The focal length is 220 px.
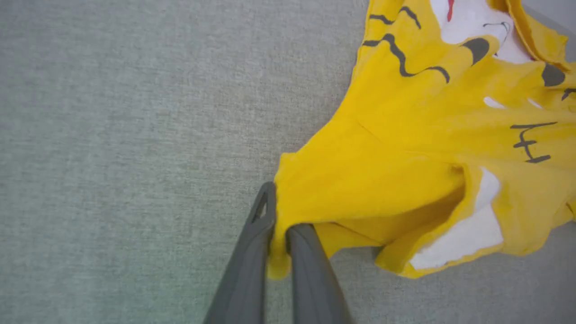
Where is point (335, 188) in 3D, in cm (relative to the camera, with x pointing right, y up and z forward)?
(2.1, -1.3, 9.6)

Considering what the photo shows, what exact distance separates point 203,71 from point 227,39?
27mm

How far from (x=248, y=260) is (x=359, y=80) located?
0.11 m

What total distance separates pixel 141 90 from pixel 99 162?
0.04 meters

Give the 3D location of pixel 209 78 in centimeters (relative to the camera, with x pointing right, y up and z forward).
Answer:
(-4.2, 4.3, 12.1)

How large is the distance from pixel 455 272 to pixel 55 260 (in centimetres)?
22.0

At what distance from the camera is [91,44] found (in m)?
0.11

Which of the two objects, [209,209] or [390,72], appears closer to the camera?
[209,209]

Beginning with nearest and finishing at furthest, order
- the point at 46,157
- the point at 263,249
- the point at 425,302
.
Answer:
the point at 263,249
the point at 46,157
the point at 425,302

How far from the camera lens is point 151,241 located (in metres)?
0.10

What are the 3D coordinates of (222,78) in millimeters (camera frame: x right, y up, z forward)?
(-36, 44, 122)

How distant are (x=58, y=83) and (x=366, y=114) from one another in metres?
0.16

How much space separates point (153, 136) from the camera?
0.355 feet

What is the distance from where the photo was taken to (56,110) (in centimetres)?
10.1

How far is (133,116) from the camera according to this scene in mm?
108

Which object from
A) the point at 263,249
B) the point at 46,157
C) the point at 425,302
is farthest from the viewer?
the point at 425,302

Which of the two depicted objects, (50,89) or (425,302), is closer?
(50,89)

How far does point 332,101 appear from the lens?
13.5 cm

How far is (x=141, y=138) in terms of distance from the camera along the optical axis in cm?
10.7

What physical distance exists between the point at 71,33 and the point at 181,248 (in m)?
0.13

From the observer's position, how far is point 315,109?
0.429 ft

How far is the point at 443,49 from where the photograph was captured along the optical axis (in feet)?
0.51

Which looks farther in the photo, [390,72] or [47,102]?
[390,72]
